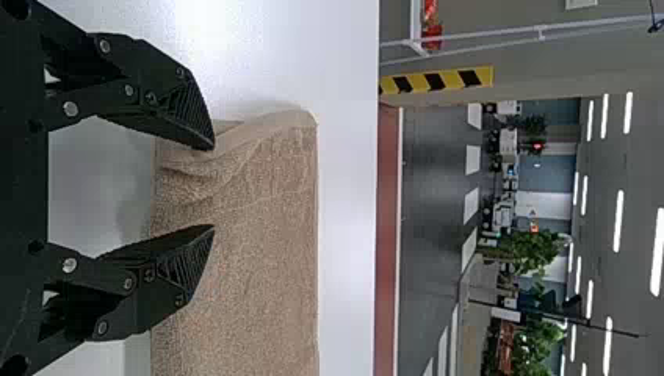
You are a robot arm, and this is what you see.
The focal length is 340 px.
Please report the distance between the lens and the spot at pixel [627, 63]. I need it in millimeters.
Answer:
Looks like 1512 millimeters.
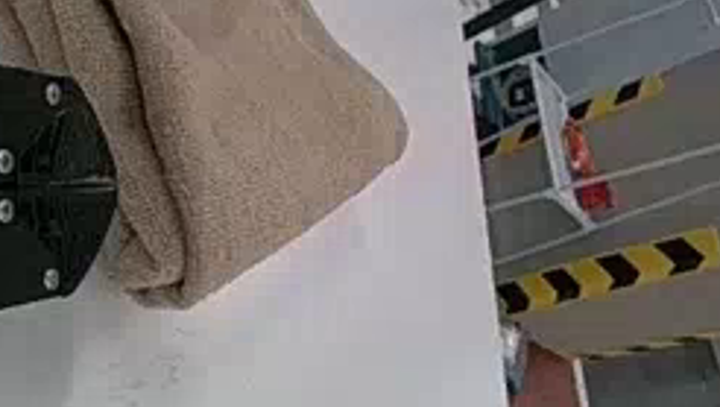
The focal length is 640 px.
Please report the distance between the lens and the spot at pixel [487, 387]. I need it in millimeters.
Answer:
Looks like 458 millimeters.
